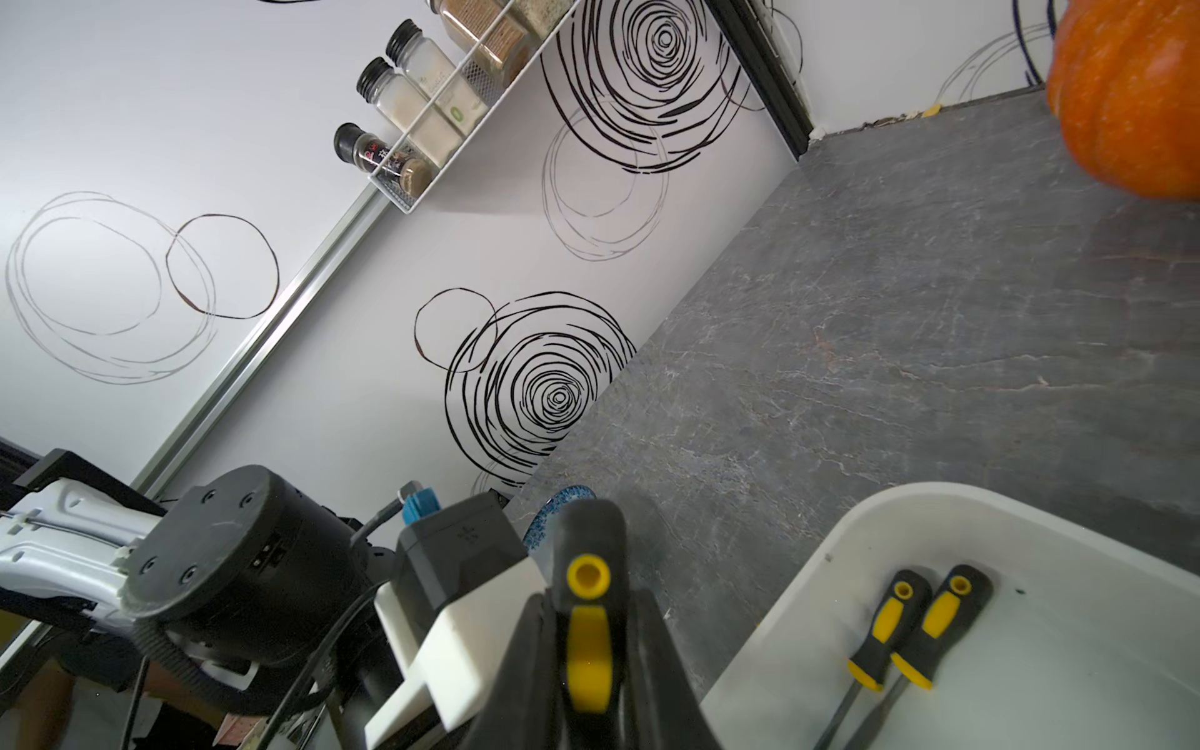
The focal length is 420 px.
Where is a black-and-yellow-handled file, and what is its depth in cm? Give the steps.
Location: (964, 592)
Edges: (907, 677), (977, 569)
Apparent span = sqrt((977 - 907)^2 + (677 - 569)^2) = 129 px
True span ≈ 6.1 cm
Distance from the camera = focal length * true span / apparent span = 420 * 6.1 / 129 = 19.9 cm
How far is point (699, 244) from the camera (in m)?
0.68
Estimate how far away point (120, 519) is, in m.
0.25
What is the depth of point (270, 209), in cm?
50.8
